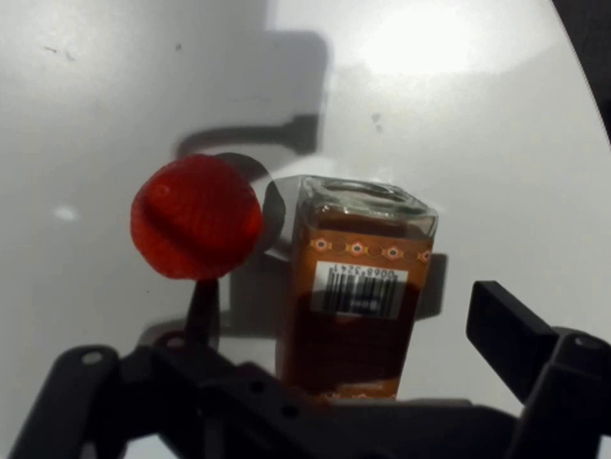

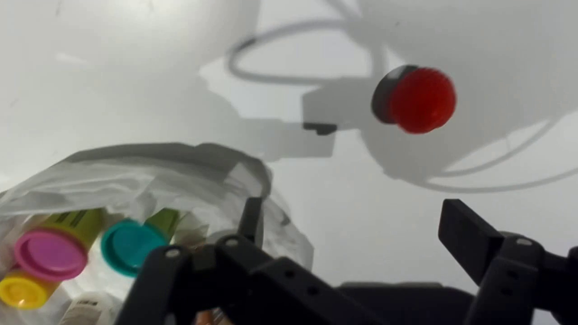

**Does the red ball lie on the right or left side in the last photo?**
Right.

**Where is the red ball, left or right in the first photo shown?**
Left.

